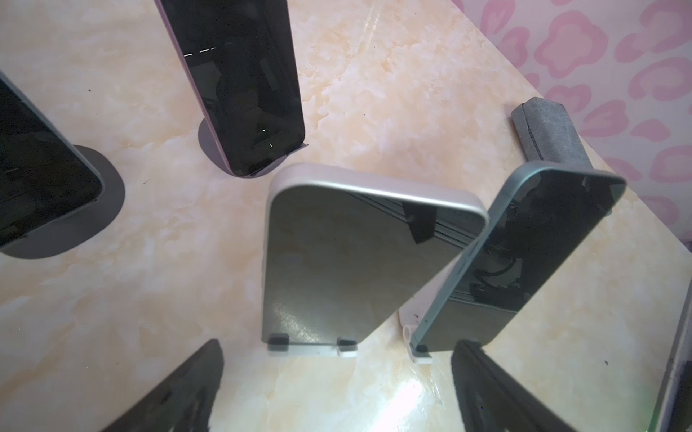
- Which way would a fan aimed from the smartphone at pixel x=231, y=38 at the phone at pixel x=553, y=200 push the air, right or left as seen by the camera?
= right
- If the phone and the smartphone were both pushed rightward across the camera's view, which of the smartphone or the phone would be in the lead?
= the phone
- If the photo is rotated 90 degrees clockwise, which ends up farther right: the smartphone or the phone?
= the smartphone
